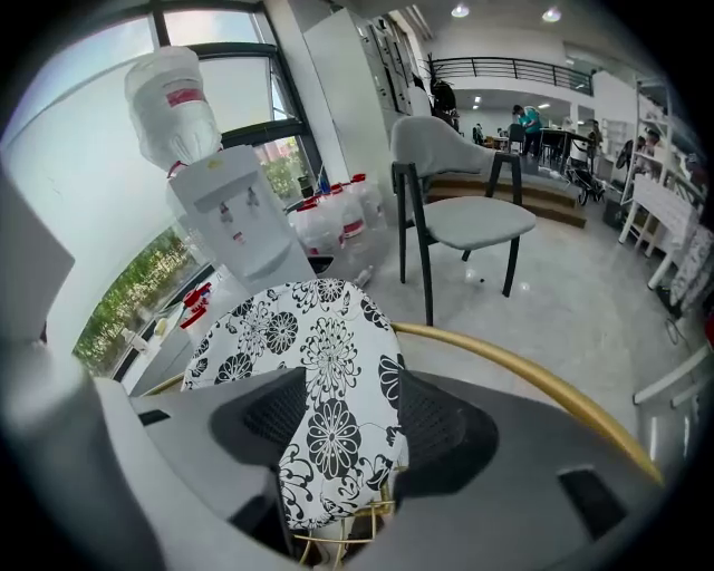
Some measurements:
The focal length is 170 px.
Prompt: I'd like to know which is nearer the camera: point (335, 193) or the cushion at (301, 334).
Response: The cushion at (301, 334)

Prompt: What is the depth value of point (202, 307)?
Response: Approx. 44.6 cm

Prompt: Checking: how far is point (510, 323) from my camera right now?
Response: Approx. 58.3 cm

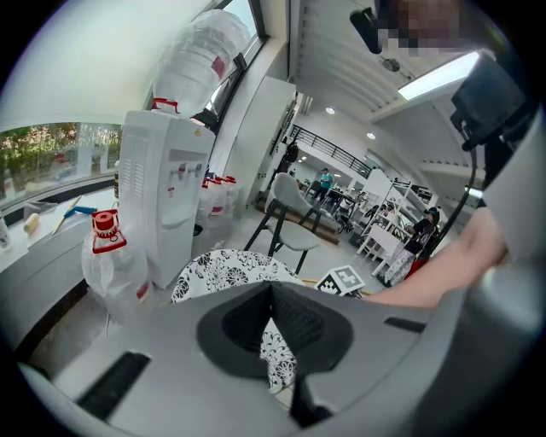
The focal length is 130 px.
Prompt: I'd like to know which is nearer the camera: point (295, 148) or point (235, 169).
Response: Point (235, 169)

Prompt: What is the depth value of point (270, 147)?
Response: Approx. 151.0 cm

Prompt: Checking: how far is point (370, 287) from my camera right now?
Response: Approx. 157.1 cm

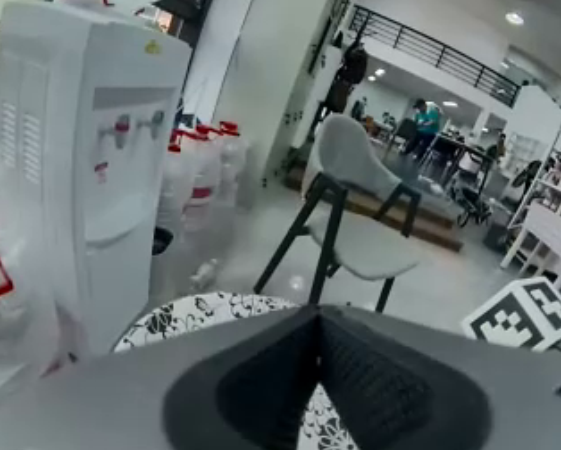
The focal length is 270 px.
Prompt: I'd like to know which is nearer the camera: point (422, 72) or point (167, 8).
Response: Point (167, 8)

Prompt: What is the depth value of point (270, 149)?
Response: Approx. 154.7 cm

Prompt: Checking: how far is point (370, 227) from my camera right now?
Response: Approx. 102.6 cm

